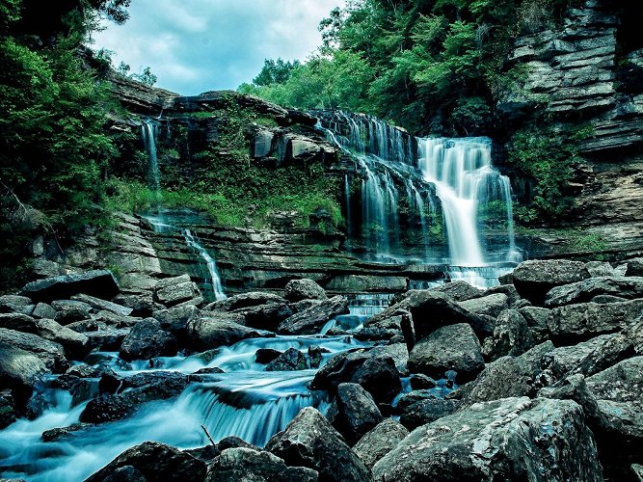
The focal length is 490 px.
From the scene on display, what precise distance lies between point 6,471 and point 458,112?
2738cm

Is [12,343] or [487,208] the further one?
[487,208]

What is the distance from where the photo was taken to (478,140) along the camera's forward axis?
27132 millimetres

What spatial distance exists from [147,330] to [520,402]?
27.4 ft

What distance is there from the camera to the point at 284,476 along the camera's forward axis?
2.90 meters

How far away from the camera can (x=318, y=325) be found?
1209 cm

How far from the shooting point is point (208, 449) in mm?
4818

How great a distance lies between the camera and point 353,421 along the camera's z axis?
498 cm

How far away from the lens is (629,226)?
891 inches

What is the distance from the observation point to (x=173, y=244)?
18146mm

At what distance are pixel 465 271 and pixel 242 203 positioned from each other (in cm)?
1027

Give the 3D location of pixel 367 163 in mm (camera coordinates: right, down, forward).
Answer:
(2281, -3829, 24060)

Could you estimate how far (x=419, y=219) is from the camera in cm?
2335

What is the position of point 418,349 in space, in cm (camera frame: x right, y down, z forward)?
(145, 161, 724)

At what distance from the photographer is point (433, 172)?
86.0 feet

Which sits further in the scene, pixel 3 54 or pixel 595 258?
pixel 595 258

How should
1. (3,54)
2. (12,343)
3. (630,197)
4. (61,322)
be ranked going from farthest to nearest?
(630,197) > (3,54) > (61,322) > (12,343)

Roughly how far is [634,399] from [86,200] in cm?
1707

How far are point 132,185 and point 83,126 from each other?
15.5 ft

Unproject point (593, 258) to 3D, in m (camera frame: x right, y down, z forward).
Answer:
(11.97, 0.78, 21.47)

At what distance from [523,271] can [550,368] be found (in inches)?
216

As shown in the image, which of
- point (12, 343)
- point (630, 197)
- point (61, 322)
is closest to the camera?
point (12, 343)

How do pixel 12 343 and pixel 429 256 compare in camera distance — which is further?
pixel 429 256
